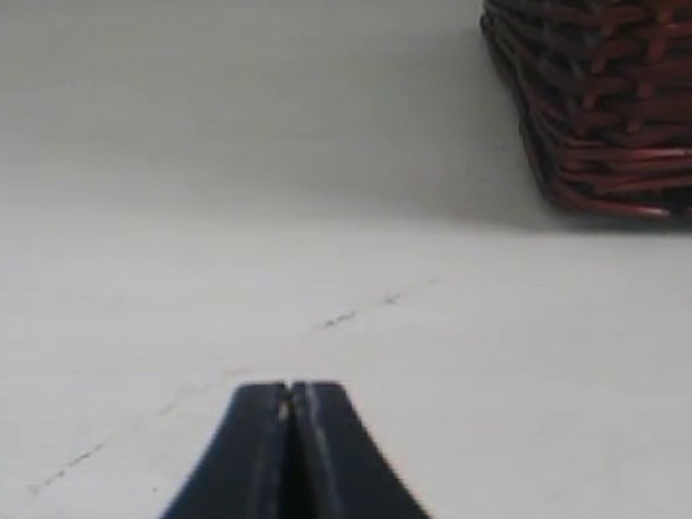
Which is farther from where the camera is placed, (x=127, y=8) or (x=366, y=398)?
(x=127, y=8)

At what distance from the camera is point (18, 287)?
0.403 metres

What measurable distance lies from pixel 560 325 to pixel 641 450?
6.3 centimetres

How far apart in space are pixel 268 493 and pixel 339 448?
0.037 ft

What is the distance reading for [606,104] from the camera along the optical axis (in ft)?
1.287

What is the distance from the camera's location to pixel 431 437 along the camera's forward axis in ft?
1.114

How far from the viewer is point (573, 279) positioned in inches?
15.95

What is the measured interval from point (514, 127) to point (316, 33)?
16.1 cm

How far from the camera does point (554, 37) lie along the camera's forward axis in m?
0.418

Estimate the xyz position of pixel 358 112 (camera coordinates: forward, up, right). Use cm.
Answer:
(51.7, 8.1, 0.7)

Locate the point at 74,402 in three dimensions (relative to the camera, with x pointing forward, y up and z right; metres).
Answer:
(0.352, -0.053, -0.102)

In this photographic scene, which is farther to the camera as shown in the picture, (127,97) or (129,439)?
(127,97)

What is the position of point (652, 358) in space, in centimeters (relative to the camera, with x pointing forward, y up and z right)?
(36.9, -3.7, 11.4)

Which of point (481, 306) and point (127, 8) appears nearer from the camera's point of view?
point (481, 306)

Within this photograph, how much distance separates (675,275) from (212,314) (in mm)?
193

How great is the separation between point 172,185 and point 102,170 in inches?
1.59

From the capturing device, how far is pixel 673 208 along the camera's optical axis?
416 millimetres

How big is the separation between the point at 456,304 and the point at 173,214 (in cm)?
14.2

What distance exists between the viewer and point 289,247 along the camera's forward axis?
424 millimetres

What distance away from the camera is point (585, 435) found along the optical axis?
34.0 centimetres

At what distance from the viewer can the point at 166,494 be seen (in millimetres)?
321
